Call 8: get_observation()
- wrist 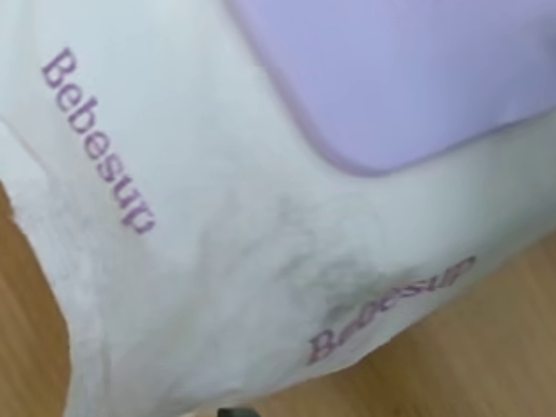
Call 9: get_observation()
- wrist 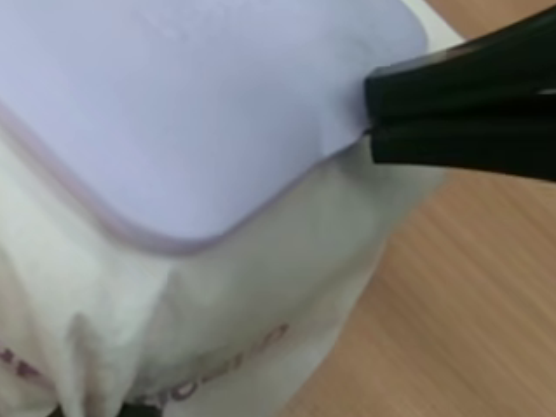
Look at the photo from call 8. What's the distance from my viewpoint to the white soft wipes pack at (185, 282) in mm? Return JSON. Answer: {"answer_mm": 139}
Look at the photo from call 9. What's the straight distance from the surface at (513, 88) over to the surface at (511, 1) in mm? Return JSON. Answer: {"answer_mm": 310}
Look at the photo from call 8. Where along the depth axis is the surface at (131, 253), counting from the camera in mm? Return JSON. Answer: {"answer_mm": 140}
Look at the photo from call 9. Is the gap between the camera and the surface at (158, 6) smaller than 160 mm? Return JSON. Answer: {"answer": true}
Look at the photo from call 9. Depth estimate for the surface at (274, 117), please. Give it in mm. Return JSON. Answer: {"answer_mm": 117}
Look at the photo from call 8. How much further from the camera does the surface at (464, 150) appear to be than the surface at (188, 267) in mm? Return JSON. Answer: {"answer_mm": 21}
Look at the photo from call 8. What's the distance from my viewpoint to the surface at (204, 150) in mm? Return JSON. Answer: {"answer_mm": 142}
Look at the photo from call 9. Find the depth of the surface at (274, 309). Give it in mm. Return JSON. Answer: {"answer_mm": 120}
